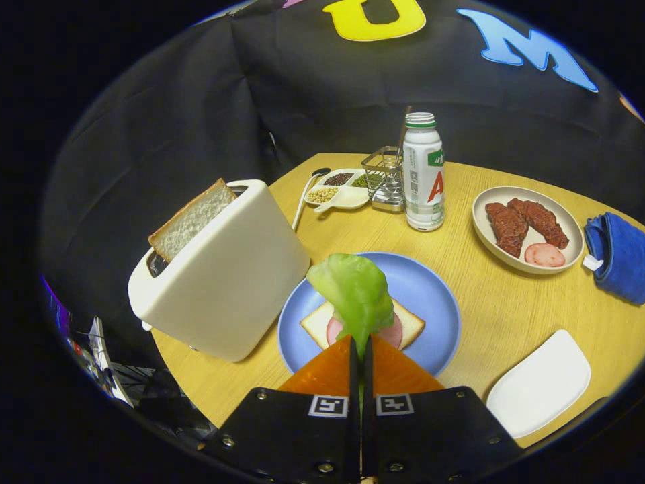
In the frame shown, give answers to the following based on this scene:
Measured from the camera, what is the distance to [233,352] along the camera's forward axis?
0.225 meters

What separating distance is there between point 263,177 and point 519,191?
0.919 meters

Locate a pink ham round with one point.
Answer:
(392, 333)

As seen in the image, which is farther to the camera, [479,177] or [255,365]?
[479,177]

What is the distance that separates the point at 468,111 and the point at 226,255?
24.11 inches

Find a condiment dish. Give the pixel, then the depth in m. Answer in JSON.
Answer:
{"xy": [343, 193], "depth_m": 0.468}

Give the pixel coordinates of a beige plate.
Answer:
(562, 222)

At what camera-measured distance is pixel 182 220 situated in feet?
0.640

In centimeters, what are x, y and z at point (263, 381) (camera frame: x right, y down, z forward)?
(-8.9, 20.5, 21.7)

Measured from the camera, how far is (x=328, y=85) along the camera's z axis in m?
0.497

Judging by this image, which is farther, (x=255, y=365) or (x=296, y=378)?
(x=255, y=365)

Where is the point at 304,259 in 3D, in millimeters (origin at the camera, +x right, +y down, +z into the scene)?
(-27, 28, 307)

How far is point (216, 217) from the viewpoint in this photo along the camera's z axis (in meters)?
0.198

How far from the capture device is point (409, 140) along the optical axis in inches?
9.18

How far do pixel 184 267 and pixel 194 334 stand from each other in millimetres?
86

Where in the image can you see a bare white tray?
(539, 384)

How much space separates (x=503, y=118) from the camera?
0.971 ft

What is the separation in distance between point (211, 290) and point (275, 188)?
502 millimetres

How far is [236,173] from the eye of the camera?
804 millimetres

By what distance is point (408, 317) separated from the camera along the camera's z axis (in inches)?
7.53

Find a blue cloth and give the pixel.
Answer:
[623, 257]

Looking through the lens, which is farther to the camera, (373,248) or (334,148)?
(334,148)

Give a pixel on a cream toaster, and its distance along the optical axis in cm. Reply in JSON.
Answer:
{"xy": [226, 275], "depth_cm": 20.8}
